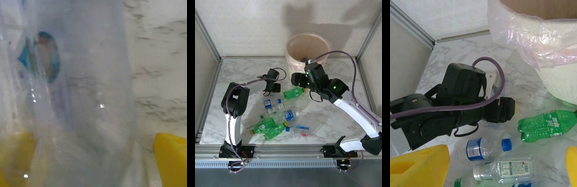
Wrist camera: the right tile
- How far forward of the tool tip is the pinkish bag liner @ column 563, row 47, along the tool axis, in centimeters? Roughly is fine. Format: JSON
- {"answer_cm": 8}
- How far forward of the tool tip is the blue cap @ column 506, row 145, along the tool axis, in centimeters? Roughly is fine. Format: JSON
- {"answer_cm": 23}
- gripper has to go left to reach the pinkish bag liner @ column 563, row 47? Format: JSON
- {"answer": false}
